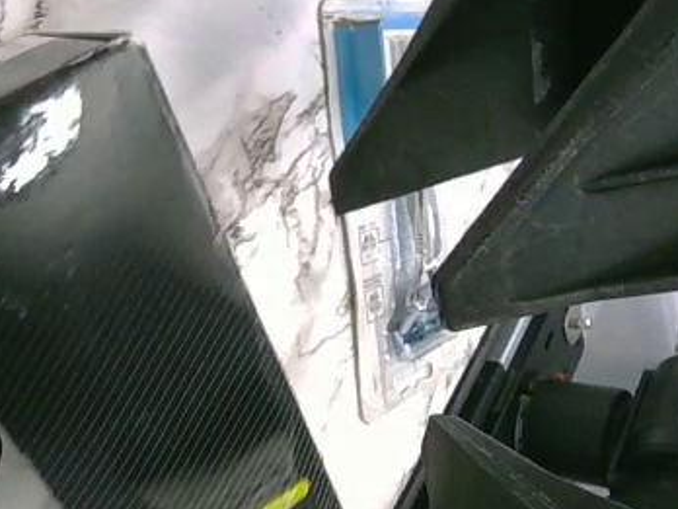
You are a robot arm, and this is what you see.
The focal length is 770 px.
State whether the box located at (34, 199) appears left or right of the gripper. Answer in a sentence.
The answer is left.
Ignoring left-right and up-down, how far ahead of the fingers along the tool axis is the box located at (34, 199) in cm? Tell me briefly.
1.8 cm along the approach axis.
